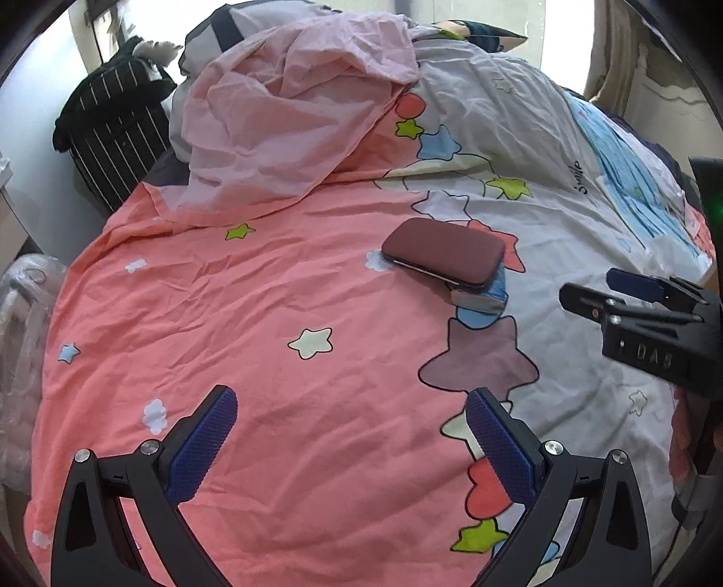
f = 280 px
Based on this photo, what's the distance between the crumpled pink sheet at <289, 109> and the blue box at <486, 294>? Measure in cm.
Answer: 27.6cm
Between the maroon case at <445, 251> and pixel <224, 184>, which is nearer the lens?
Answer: The maroon case at <445, 251>
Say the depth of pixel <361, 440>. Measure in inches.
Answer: 6.6in
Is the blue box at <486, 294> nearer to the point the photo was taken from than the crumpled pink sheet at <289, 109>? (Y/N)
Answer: Y
